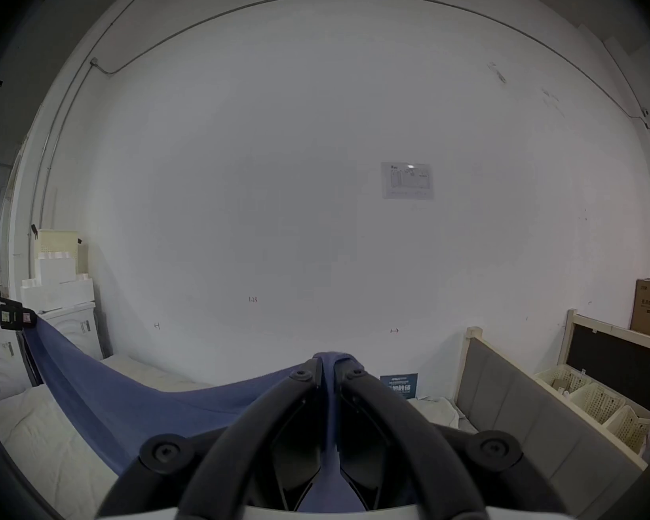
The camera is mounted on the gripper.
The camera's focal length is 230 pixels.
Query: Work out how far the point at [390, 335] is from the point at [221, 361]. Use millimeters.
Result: 808 millimeters.
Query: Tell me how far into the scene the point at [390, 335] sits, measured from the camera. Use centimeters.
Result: 88.4 centimeters.
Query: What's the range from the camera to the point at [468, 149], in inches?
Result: 32.4 inches.
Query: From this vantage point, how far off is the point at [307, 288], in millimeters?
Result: 916 millimeters.
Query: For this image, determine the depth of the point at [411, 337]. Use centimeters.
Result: 87.4 centimeters.
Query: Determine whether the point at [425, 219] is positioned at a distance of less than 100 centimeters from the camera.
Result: Yes.
